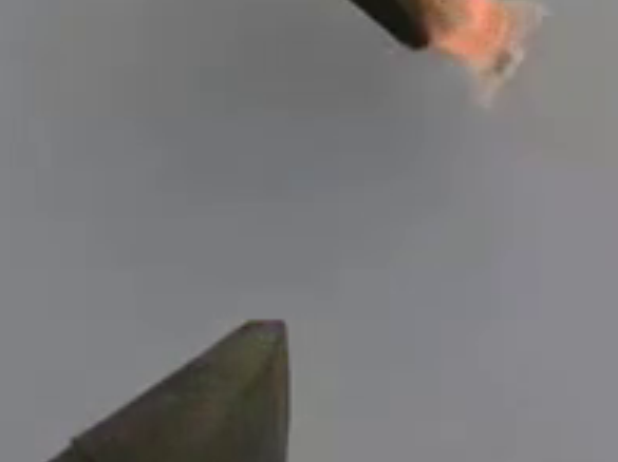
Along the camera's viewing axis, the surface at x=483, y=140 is 15.4 inches out.
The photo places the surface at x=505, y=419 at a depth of 13.1 inches.
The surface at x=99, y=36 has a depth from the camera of 15.8 inches.
